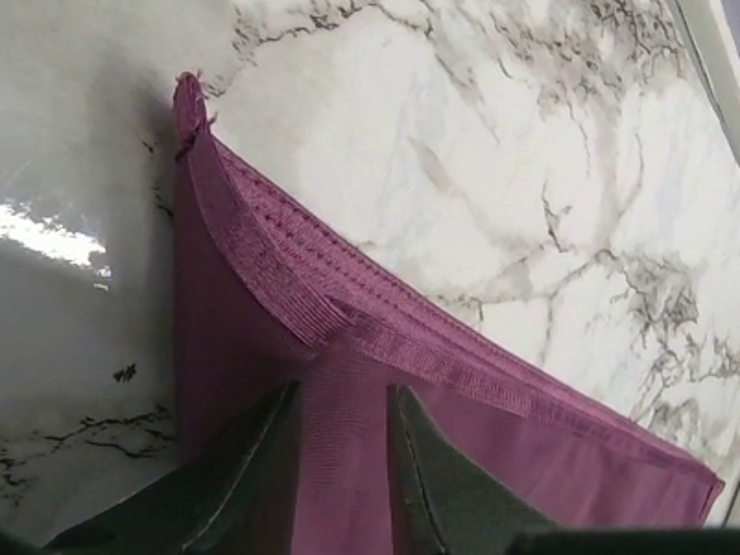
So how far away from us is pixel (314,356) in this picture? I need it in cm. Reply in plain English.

The range from the camera to pixel (314,356) is 15.3 cm.

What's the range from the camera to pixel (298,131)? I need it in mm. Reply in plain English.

The range from the camera to pixel (298,131) is 138 mm.

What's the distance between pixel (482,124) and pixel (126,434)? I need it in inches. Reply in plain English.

The 3D distance between pixel (482,124) and pixel (126,434) comes to 4.4 in.

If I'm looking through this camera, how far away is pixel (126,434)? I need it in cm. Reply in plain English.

The camera is separated from pixel (126,434) by 12.5 cm.

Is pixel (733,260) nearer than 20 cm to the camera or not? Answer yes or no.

no

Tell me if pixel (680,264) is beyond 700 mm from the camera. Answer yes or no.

no

